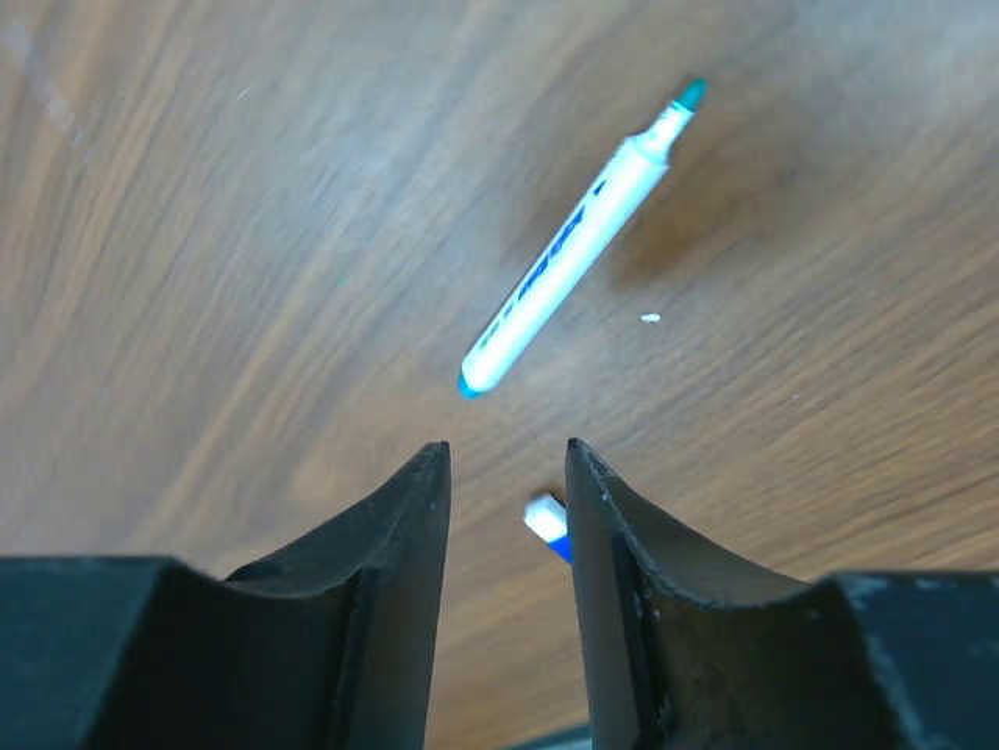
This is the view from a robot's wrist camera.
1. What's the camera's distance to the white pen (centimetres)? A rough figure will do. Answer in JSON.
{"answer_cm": 15}
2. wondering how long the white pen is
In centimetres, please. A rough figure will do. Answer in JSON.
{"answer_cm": 12}
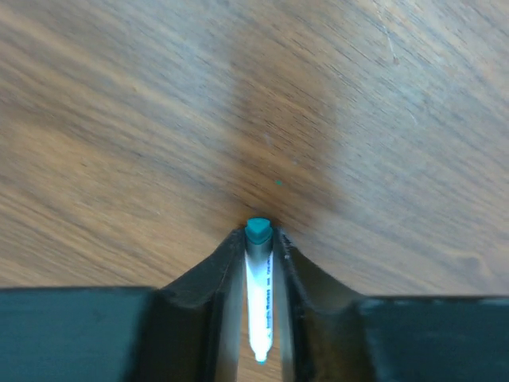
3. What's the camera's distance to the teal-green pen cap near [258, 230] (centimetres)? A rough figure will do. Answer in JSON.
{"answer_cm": 14}
